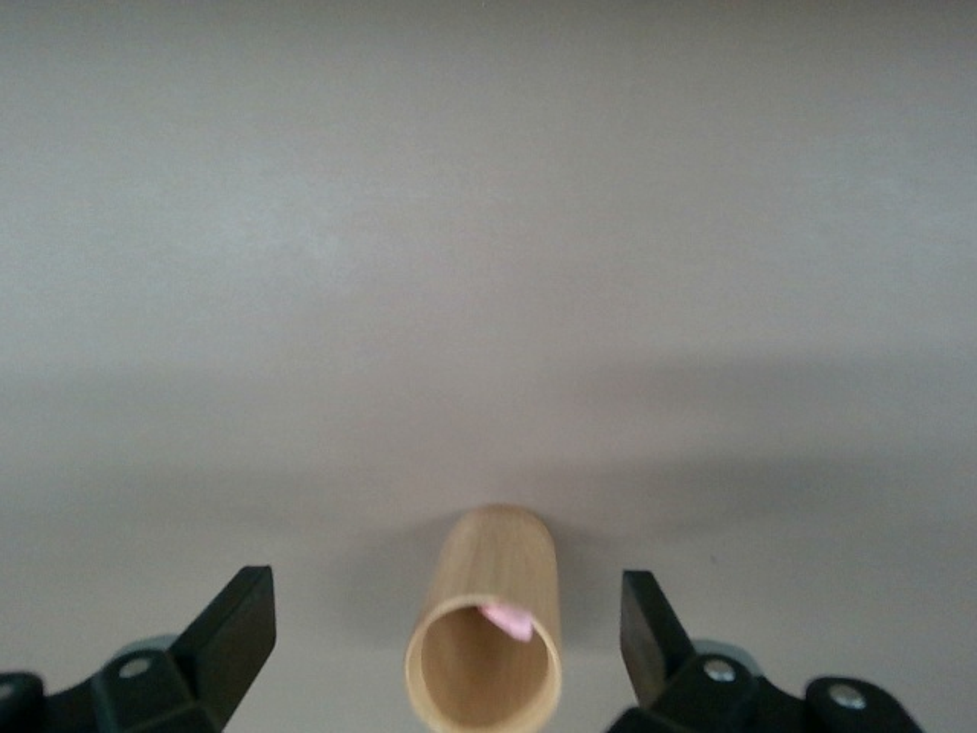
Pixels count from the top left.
- Along the gripper's forward direction, how far do the fingertips have left to the cylinder near (483, 680), in cm? Reply in plain English.
- Around 16.0cm forward.
- Should the arm shift up or down, in the image from its camera, to be aimed at the cylinder near (483, 680)? Reply in plain English.
- Down in the wrist-cam view.
- How far is the cylinder near (483, 680) laterally from where the fingertips are, in cm? Reply in plain English.
- Roughly 0.7cm right.
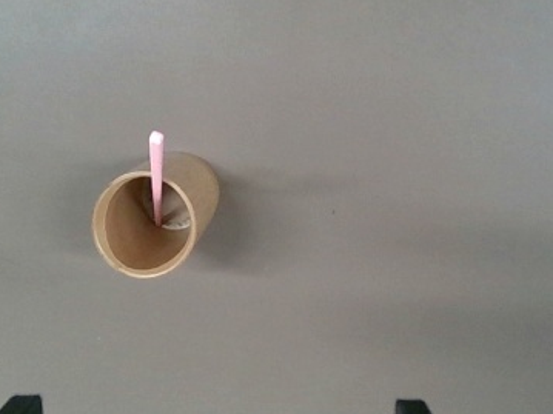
- Along the gripper's forward direction, how far do the fingertips have left to the brown cylinder near (142, 248), in cm? Reply in plain English.
- Around 33.5cm forward.
- How far is the brown cylinder near (142, 248) laterally from where the fingertips are, in cm? Reply in plain English.
- Roughly 8.8cm left.
